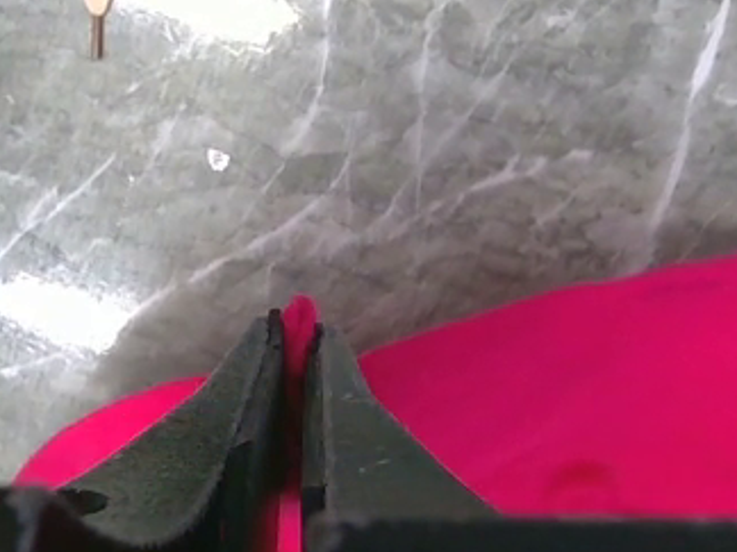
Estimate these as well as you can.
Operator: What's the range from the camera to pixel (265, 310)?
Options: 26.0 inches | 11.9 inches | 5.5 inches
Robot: 11.9 inches
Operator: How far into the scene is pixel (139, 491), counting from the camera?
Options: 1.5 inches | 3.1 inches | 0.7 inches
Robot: 3.1 inches
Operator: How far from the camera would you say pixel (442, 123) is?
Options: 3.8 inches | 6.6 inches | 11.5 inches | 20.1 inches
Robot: 11.5 inches
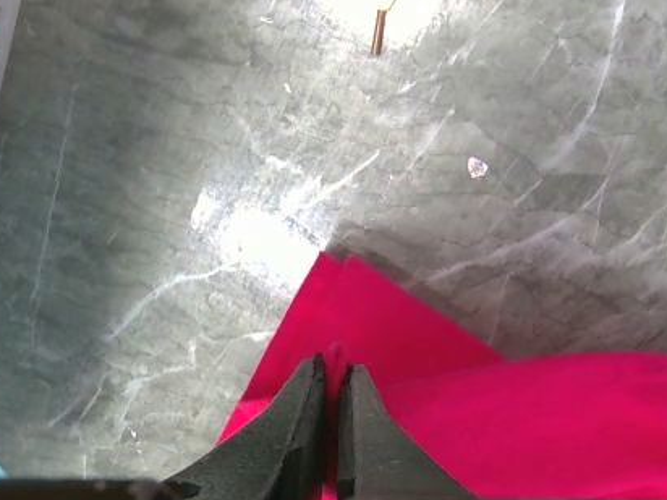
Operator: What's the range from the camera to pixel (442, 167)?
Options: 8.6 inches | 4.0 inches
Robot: 8.6 inches
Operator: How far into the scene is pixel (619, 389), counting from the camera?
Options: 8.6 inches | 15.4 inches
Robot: 8.6 inches
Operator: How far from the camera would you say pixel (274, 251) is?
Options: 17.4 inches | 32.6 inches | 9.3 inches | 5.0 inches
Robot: 9.3 inches
